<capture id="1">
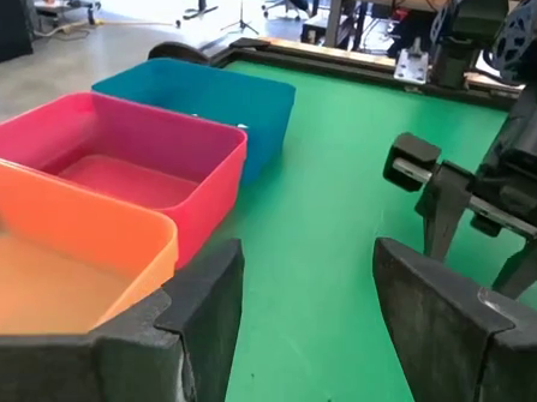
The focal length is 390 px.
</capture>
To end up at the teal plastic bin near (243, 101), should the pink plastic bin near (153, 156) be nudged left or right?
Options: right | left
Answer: right
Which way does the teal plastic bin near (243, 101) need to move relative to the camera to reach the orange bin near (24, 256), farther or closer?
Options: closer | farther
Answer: closer
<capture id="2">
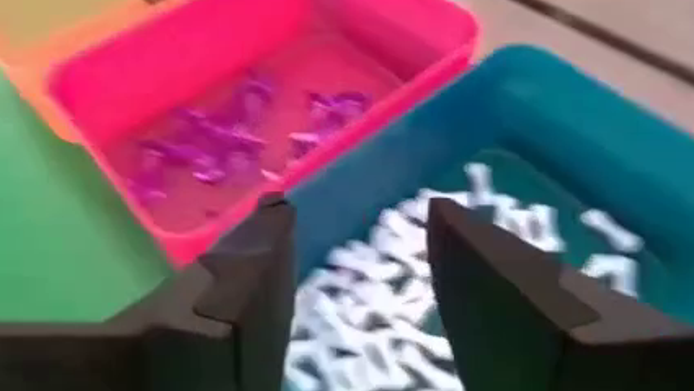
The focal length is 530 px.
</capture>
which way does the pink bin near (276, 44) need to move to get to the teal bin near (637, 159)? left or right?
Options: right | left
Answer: right
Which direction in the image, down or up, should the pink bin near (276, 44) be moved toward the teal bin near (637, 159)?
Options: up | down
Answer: down
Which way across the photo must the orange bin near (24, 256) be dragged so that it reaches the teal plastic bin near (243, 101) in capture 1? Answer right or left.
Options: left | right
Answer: right
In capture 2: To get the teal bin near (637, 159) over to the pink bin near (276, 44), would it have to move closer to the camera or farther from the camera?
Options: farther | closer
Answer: farther
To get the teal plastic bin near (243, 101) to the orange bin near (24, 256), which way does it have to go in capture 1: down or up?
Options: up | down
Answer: down
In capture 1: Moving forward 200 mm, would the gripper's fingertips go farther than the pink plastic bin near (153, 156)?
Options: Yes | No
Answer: No
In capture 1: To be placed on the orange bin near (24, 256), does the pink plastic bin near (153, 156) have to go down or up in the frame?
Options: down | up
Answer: down
